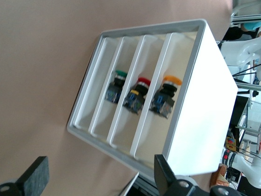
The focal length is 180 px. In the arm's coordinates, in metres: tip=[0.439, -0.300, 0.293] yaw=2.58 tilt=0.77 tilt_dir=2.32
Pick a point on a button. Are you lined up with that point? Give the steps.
Button: pixel (166, 96)
Spot straight below the gripper: (10, 95)
Gap right in the image: about 0.204 m
Gap up in the image: about 0.002 m
Image right, in the arm's axes = (cos(yaw), sin(yaw)) = (cos(2.58), sin(2.58)) = (-0.846, 0.533)
Image up, in the arm's axes = (-sin(yaw), cos(yaw)) = (-0.533, -0.846)
Move = gap right * image right + gap up * image up = 0.204 * (-0.846, 0.533) + 0.002 * (-0.533, -0.846) = (-0.174, 0.107) m
New position = tip + move = (0.439, -0.300) + (-0.174, 0.107) = (0.265, -0.193) m
Distance to move = sqrt((-0.174)^2 + 0.107^2) = 0.204 m
Lined up (within 0.02 m)? 0.204 >= 0.02, so no
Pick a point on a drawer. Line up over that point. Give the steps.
Drawer: pixel (182, 94)
Spot straight below the gripper: (10, 95)
Gap right in the image: about 0.185 m
Gap up in the image: about 0.018 m
Image right, in the arm's axes = (cos(yaw), sin(yaw)) = (cos(2.58), sin(2.58)) = (-0.846, 0.533)
Image up, in the arm's axes = (-sin(yaw), cos(yaw)) = (-0.533, -0.846)
Move = gap right * image right + gap up * image up = 0.185 * (-0.846, 0.533) + 0.018 * (-0.533, -0.846) = (-0.166, 0.083) m
New position = tip + move = (0.439, -0.300) + (-0.166, 0.083) = (0.273, -0.217) m
Distance to move = sqrt((-0.166)^2 + 0.083^2) = 0.186 m
Already lined up (within 0.02 m)? 0.186 >= 0.02, so no
